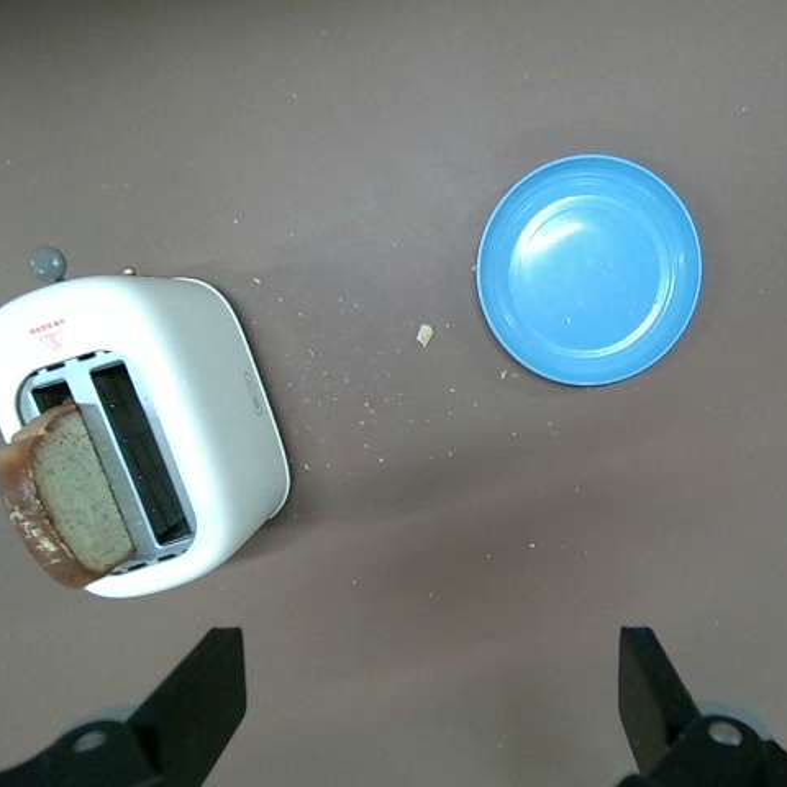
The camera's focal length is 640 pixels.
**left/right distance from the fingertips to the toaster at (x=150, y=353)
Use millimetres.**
205 mm to the left

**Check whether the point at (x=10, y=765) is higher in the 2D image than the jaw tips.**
no

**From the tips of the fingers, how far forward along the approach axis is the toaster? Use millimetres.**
261 mm

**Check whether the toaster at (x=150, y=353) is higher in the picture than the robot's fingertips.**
yes

